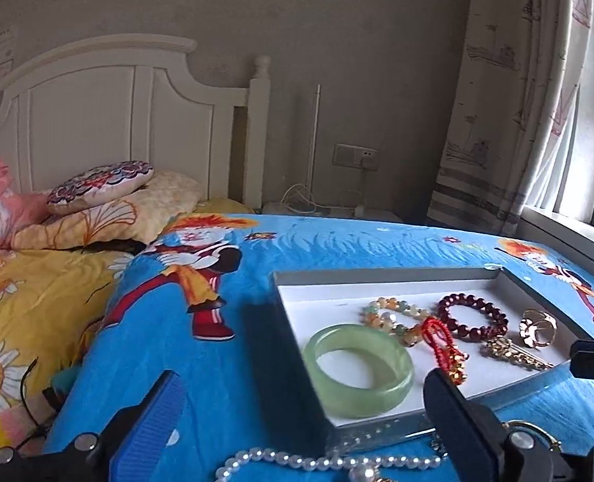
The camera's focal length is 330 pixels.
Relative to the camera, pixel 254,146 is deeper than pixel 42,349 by 77.2 cm.
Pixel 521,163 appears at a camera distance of 71.4 cm.
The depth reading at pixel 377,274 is 31.7 cm.
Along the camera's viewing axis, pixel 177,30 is 101.7 cm out.
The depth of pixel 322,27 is 105.3 cm.
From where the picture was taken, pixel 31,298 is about 51.3 cm away.
